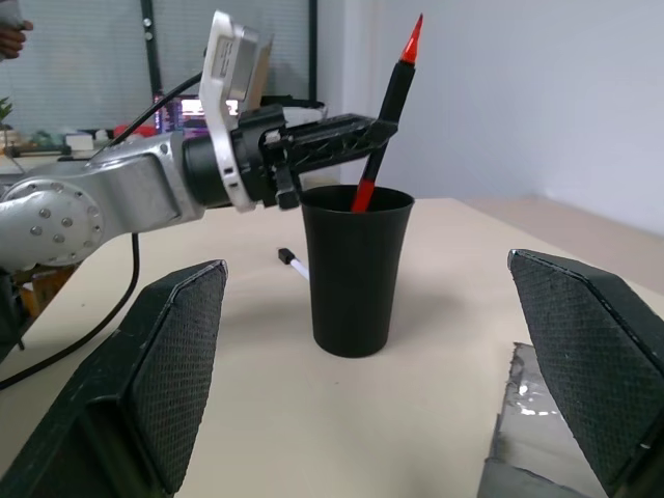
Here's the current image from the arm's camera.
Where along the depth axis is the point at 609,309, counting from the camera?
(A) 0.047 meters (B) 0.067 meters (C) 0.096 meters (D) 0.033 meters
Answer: (B)
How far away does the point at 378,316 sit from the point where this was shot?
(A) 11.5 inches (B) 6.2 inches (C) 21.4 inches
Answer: (A)
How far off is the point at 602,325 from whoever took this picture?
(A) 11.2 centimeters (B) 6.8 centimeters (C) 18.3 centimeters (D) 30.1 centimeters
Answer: (B)
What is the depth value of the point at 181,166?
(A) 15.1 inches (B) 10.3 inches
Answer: (B)
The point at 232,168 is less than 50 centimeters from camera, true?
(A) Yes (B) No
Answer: (A)
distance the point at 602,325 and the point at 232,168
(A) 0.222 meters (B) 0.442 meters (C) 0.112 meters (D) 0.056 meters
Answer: (A)
